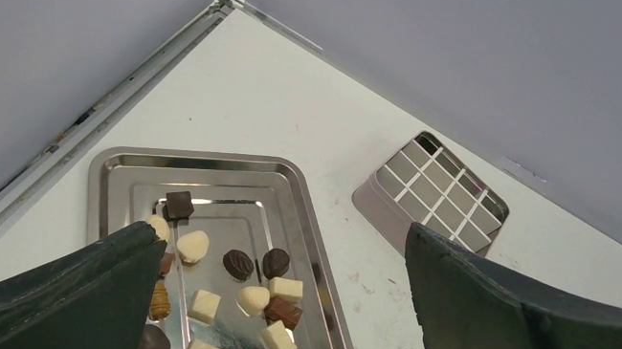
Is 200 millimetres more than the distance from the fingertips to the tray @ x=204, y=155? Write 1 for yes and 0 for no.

0

